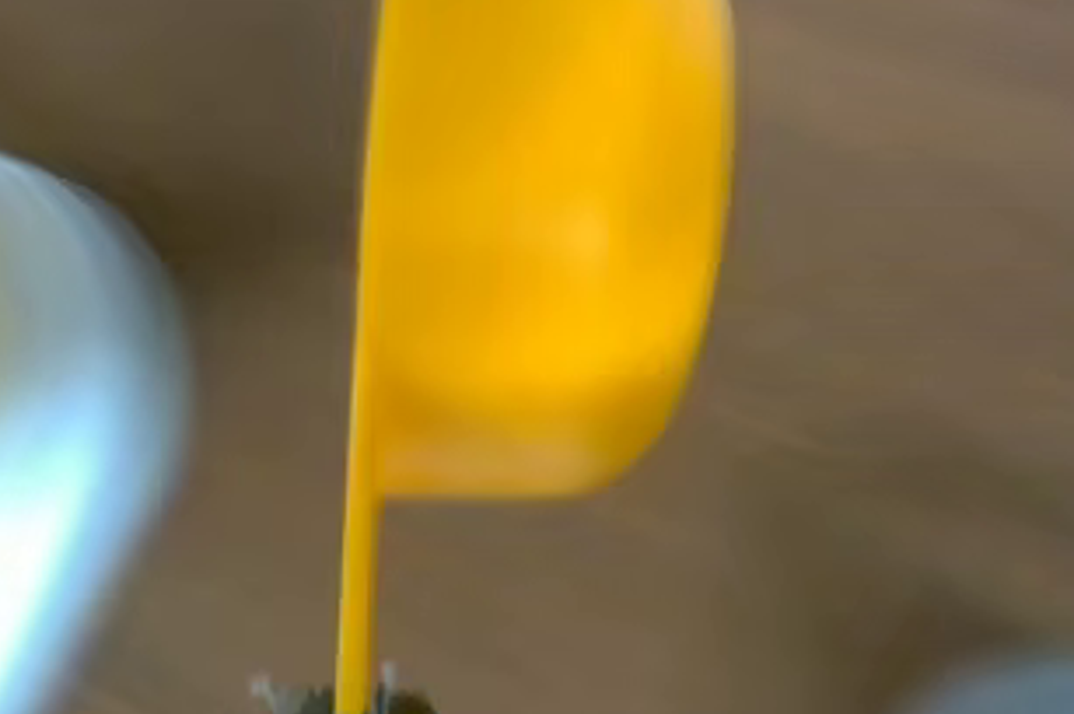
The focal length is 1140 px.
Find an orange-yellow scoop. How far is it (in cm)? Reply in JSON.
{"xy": [550, 92], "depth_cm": 10.3}
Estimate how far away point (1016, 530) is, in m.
0.290
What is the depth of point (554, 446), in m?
0.107
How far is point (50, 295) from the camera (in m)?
0.308
